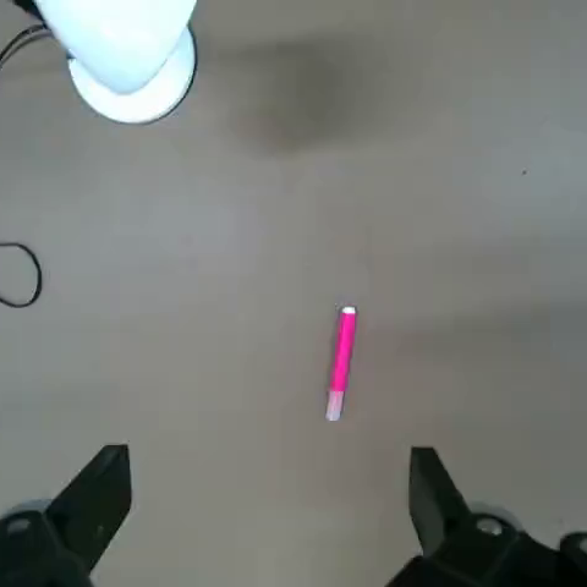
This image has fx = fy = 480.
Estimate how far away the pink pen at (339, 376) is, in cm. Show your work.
True span ~ 13.3 cm
Endpoints: (333, 419), (350, 305)
Apparent span = sqrt((350 - 333)**2 + (419 - 305)**2) = 115 px
Depth = focal length * true span / apparent span = 480 * 13.3 / 115 = 55.5 cm
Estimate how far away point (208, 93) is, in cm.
51.8
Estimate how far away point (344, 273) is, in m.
0.532
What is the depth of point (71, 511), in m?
0.107
